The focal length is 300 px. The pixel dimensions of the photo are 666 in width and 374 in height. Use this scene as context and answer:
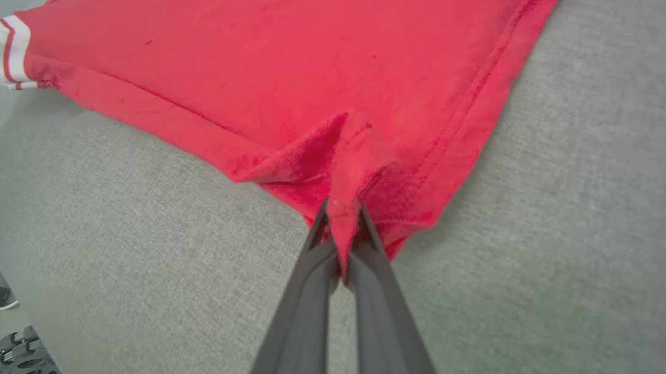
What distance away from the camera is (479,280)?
4.39 inches

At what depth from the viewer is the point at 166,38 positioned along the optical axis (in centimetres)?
22.3

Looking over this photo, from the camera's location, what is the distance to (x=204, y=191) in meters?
0.166

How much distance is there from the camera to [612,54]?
0.132m

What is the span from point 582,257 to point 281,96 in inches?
6.25

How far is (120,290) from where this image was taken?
166mm

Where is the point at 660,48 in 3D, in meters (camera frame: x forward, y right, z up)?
(0.128, 0.155, 0.066)

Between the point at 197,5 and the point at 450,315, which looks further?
the point at 197,5

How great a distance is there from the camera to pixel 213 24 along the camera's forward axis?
8.54 inches

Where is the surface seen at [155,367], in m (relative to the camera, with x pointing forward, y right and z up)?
(0.144, -0.089, -0.090)

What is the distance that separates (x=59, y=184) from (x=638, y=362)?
333 millimetres

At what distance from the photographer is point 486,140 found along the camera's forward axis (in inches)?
5.09

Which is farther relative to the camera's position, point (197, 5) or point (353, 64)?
point (197, 5)

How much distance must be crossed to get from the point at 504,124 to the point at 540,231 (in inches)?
1.99

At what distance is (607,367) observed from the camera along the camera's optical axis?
0.301ft

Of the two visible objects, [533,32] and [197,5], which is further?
[197,5]

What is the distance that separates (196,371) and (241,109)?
138 millimetres

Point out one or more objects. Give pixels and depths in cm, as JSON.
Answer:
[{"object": "ribbed wheel", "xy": [13, 348], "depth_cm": 38.7}]
